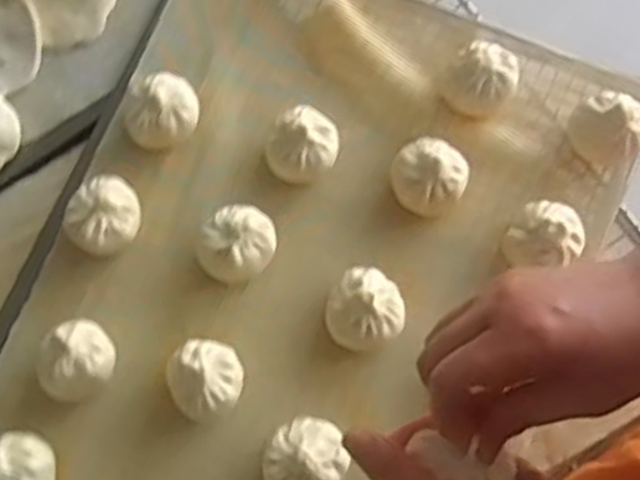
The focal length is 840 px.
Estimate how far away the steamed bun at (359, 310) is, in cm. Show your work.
Opposite edges: (364, 266), (364, 353)
True span ≈ 6.3 cm
Span in pixels = 353 − 266 = 87 px
Depth = focal length × true span / span in pixels = 840 × 6.3 / 87 = 60.8 cm
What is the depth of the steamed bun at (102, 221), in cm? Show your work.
Opposite edges: (102, 174), (102, 259)
True span ≈ 6.3 cm
Span in pixels = 259 − 174 = 85 px
Depth = focal length × true span / span in pixels = 840 × 6.3 / 85 = 62.3 cm
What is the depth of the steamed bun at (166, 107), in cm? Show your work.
Opposite edges: (160, 71), (160, 153)
True span ≈ 6.3 cm
Span in pixels = 153 − 71 = 82 px
Depth = focal length × true span / span in pixels = 840 × 6.3 / 82 = 64.5 cm
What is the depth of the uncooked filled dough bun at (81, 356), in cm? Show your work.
Opposite edges: (76, 319), (76, 404)
True span ≈ 6.1 cm
Span in pixels = 404 − 319 = 85 px
Depth = focal length × true span / span in pixels = 840 × 6.1 / 85 = 60.3 cm
